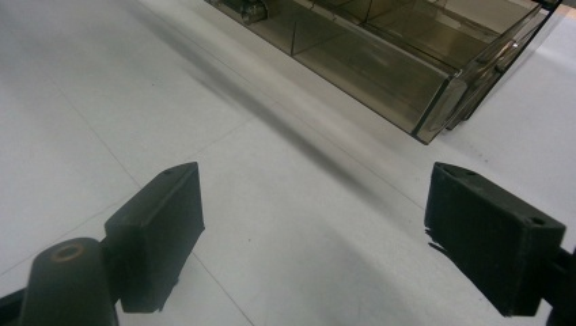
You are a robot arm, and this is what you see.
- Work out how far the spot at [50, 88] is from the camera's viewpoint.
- 18.1cm.
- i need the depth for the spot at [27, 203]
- 13.6cm.
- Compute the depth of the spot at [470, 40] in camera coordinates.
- 23.5cm.
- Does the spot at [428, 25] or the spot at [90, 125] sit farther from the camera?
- The spot at [428, 25].
